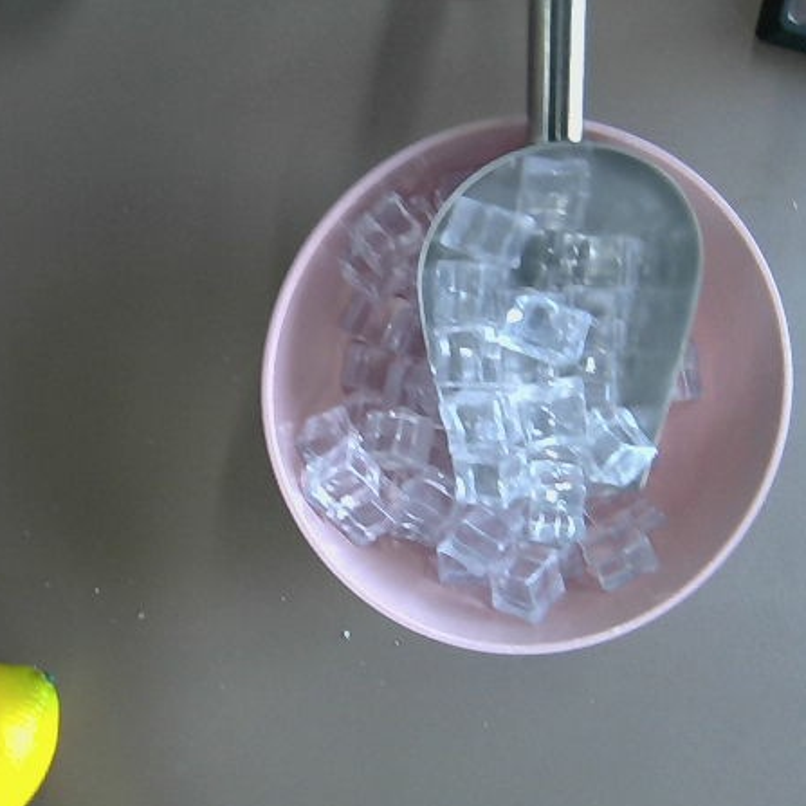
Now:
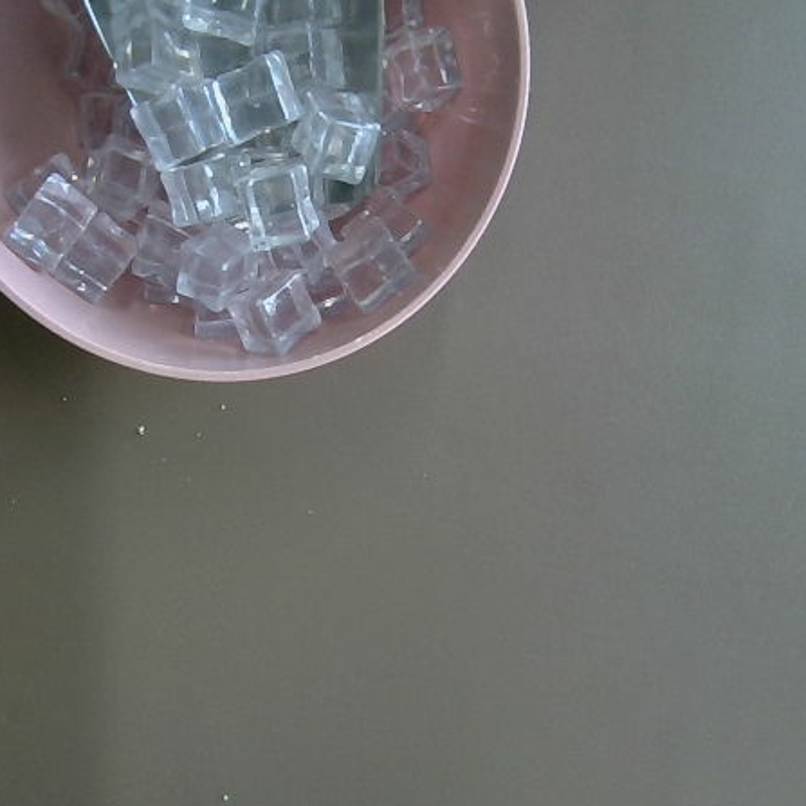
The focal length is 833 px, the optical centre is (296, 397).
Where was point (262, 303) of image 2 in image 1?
[524, 580]
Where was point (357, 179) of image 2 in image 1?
[625, 483]
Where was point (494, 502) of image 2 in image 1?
[653, 732]
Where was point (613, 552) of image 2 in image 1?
[752, 789]
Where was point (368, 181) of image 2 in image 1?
[634, 484]
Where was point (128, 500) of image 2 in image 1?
[325, 696]
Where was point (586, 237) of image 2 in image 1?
[762, 503]
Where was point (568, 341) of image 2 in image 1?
[735, 594]
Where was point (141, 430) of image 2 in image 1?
[346, 634]
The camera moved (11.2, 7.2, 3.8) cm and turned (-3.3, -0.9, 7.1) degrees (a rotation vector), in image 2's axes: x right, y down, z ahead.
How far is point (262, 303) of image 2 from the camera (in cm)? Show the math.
Same point in image 1: (524, 580)
Lens distortion: small
With the camera's turn undone = (524, 580) rotated by (3.3, 0.9, -7.1) degrees = (554, 501)
Disparity in x = 554 - 262 = 292 px
Pixels from centre = 554 - 296 = 258 px
Depth = (focal length * move right - pixels from centre * move ahead) / disparity = (833 * 11.2 - 258 * 3.8) / 292 = (9329.6 - 980.4) / 292 = 8349.2 / 292 = 28.6 cm
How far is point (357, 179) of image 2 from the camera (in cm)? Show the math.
Same point in image 1: (625, 483)
Lens distortion: small
With the camera's turn undone = (625, 483) rotated by (3.3, 0.9, -7.1) degrees = (644, 393)
Disparity in x = 644 - 357 = 287 px
Pixels from centre = 644 - 296 = 348 px
Depth = (focal length * move right - pixels from centre * move ahead) / disparity = (833 * 11.2 - 348 * 3.8) / 287 = (9329.6 - 1322.4) / 287 = 8007.2 / 287 = 27.9 cm
